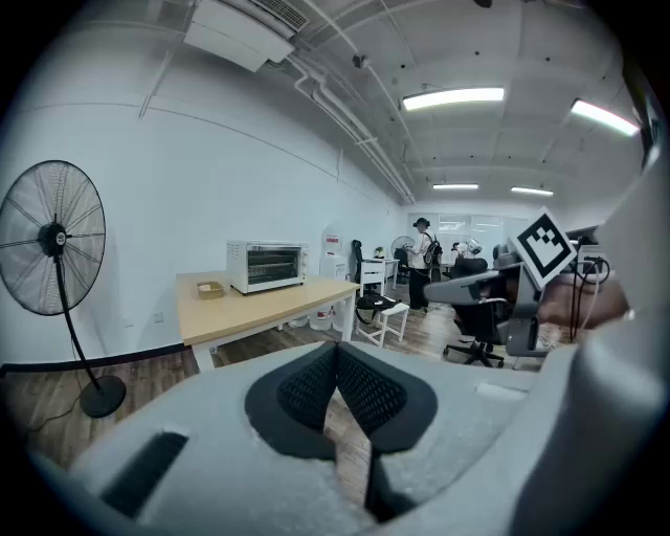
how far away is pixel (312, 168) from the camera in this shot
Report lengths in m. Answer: approx. 2.0m
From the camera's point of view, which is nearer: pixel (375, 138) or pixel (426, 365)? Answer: pixel (426, 365)
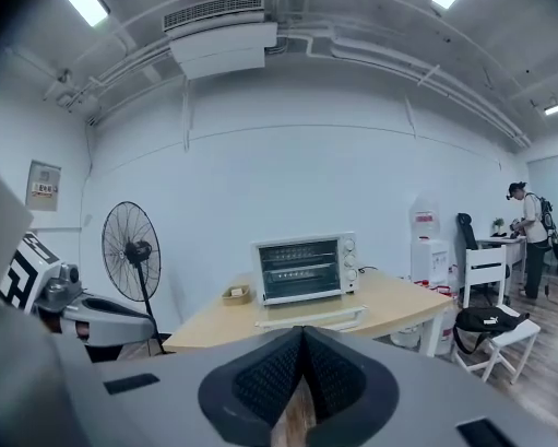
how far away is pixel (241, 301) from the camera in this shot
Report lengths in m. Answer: approx. 0.7m
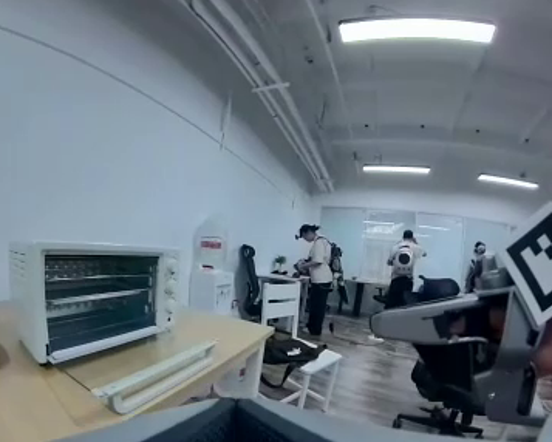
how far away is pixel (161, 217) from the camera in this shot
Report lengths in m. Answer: approx. 1.7m
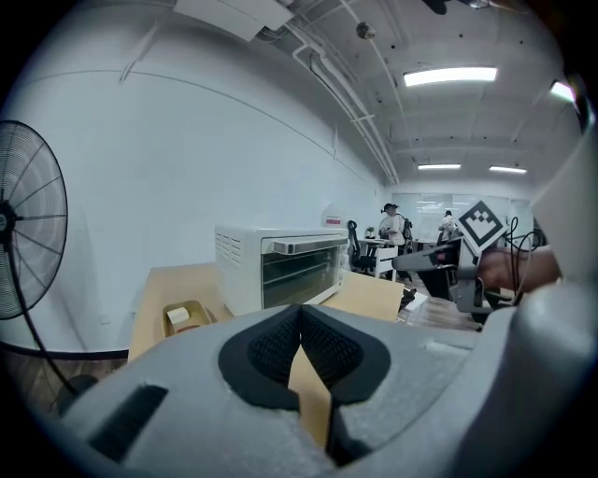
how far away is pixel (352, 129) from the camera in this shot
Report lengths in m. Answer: approx. 2.5m
